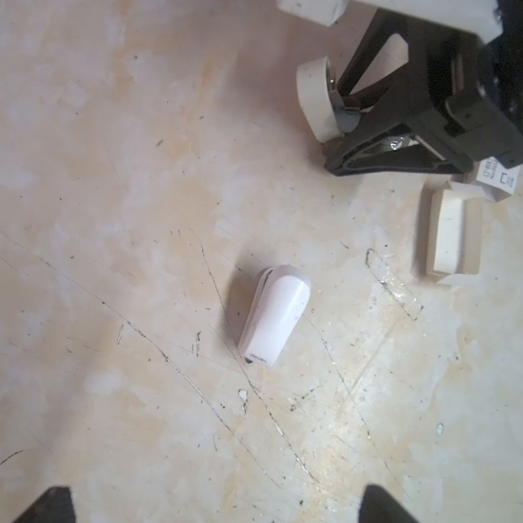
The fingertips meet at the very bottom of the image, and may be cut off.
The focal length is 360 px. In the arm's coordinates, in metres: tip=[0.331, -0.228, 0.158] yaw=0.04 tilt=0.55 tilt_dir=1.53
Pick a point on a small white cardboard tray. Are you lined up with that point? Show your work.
Small white cardboard tray: pixel (453, 237)
Going straight down, the gripper lands at: (201, 403)
Offset right in the picture ≈ 0.184 m
Offset up in the picture ≈ 0.108 m
Picture right, in the arm's axes = (cos(yaw), sin(yaw)) = (cos(0.04), sin(0.04)) = (0.999, 0.040)
Picture up, in the arm's axes = (-sin(yaw), cos(yaw)) = (-0.040, 0.999)
Move = offset right × picture right + offset up × picture up = 0.184 × (0.999, 0.040) + 0.108 × (-0.040, 0.999) = (0.179, 0.115) m
New position = tip + move = (0.331, -0.228) + (0.179, 0.115) = (0.510, -0.113) m
Distance to move = √(0.179² + 0.115²) = 0.213 m
Lined up (within 0.02 m)? 0.213 ≥ 0.02, so no
